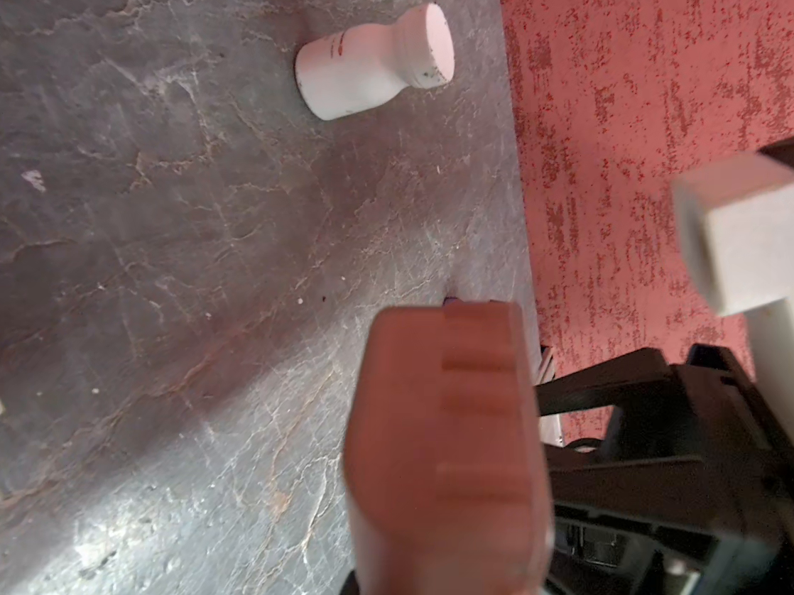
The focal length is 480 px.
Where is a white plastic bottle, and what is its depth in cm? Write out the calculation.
Pixel: (358, 65)
Opposite edges: (299, 88), (451, 38)
Size in the image = sqrt((451 - 299)**2 + (88 - 38)**2) = 160 px
Real size ~ 7.7 cm
Depth = focal length * real size / size in the image = 480 * 7.7 / 160 = 23.1 cm
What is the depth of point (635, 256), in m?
0.670
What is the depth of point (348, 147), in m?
0.278
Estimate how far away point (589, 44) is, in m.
0.617
